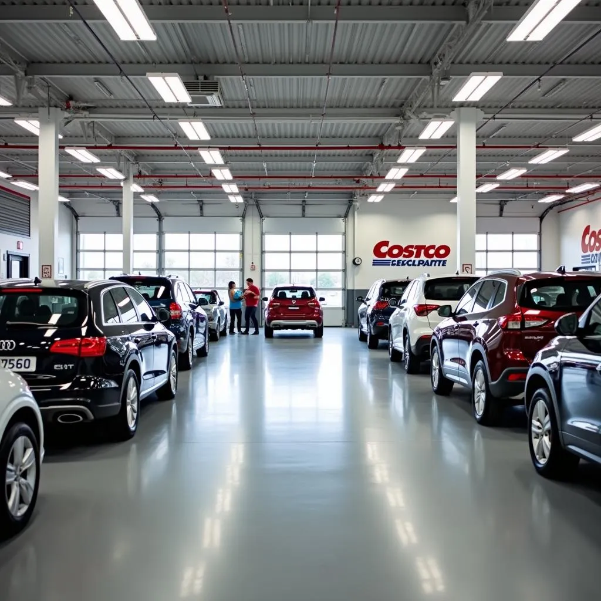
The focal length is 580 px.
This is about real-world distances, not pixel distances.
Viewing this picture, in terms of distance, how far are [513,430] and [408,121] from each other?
9.82m

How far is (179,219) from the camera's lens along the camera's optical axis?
25375mm

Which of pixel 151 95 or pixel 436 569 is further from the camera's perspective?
pixel 151 95

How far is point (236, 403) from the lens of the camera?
7.13m

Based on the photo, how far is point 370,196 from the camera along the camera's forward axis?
23328 millimetres

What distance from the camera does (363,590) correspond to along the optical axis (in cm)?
257

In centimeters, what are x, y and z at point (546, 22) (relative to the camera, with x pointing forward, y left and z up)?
(762, -323, 365)

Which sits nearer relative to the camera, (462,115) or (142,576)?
(142,576)

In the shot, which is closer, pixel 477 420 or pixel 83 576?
pixel 83 576

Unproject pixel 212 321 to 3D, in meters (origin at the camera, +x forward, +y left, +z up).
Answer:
(16.00, 2.41, -0.59)

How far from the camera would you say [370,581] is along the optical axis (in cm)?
265

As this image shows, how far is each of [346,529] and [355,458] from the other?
1.50m

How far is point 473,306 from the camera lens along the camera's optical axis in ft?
21.6

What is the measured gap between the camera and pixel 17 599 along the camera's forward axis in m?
2.49

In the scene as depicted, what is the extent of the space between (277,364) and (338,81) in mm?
6066

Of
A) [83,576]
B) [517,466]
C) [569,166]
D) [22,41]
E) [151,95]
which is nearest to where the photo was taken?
[83,576]

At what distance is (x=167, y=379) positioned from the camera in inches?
281

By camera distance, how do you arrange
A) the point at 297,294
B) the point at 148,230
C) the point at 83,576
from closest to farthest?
the point at 83,576, the point at 297,294, the point at 148,230

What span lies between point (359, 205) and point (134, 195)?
9.43 metres

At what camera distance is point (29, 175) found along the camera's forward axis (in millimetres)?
19625

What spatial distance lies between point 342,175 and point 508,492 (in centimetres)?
1898

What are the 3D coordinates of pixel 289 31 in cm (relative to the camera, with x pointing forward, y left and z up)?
(986, 18, 455)

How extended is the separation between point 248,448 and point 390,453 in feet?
4.01
